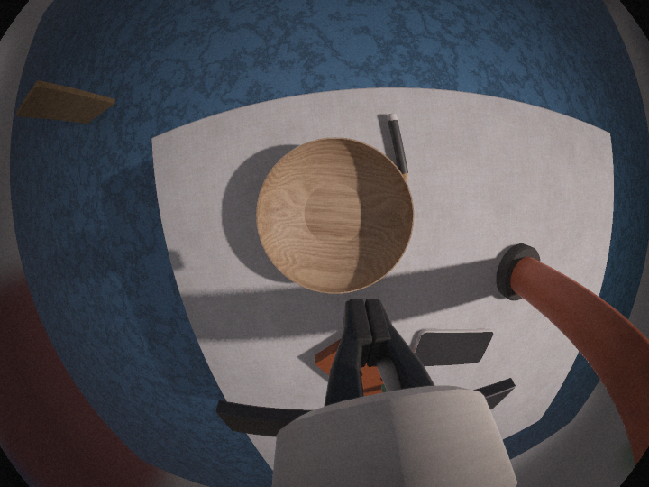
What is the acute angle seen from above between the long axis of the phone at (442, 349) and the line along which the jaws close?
6 deg
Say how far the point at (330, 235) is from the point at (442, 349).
25cm
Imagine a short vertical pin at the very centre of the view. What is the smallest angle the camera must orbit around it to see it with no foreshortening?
76 deg
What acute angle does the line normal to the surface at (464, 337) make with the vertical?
0 deg
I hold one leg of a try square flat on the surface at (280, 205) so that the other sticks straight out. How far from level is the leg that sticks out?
57 deg
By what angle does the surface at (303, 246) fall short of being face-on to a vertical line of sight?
27 deg
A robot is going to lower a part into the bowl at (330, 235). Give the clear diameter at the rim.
16cm
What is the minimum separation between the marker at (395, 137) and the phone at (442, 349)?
21cm
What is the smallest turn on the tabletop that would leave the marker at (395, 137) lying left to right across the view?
79 deg
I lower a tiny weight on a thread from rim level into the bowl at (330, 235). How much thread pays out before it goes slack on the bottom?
4cm
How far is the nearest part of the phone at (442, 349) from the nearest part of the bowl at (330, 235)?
13cm
